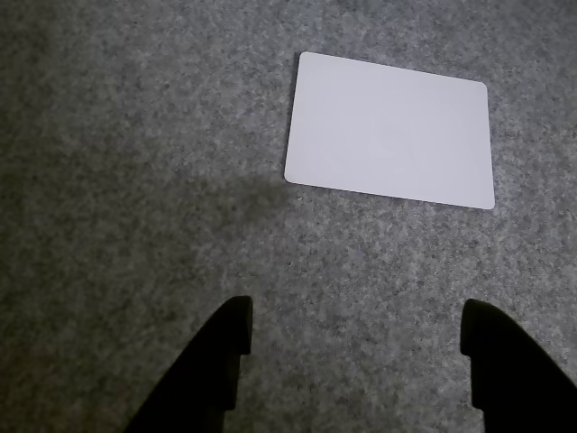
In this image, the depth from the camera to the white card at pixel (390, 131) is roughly 218 millimeters.
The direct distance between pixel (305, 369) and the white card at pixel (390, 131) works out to 234 millimeters.
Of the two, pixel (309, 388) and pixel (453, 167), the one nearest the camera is pixel (309, 388).
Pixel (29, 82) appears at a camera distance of 205 millimeters.
